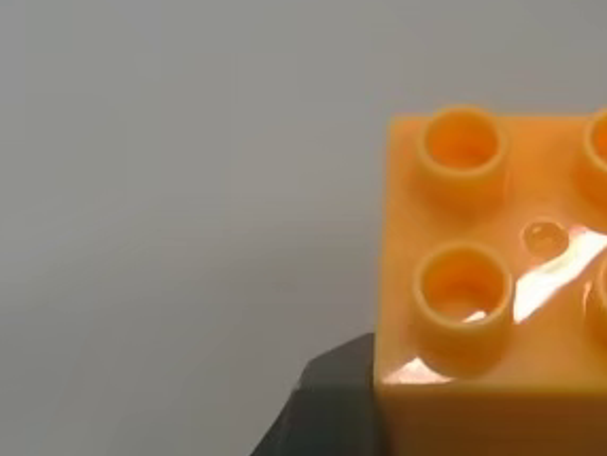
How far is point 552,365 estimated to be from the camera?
0.073 meters

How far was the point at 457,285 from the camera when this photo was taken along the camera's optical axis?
77 millimetres

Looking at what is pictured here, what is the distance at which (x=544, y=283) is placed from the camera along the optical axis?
0.079 metres

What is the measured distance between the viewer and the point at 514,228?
0.273ft

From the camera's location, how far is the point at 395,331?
0.079 metres

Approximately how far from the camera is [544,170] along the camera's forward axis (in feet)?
0.283

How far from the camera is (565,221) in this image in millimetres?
83

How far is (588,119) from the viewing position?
0.083 m

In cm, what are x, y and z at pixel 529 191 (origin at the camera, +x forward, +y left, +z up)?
(8.5, -2.3, 0.4)

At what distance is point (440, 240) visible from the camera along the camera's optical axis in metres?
0.084
